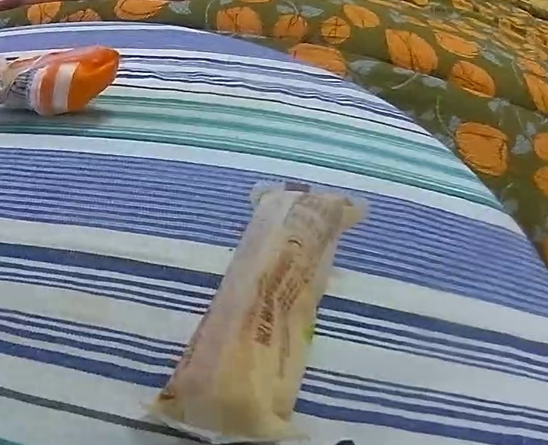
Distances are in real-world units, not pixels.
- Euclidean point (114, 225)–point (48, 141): 7.9 centimetres
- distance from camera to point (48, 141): 21.4 centimetres
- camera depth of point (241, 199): 19.3 centimetres
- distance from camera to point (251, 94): 27.6 centimetres
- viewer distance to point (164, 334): 13.6 centimetres
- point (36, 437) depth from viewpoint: 10.2 centimetres
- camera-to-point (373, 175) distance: 22.6 centimetres
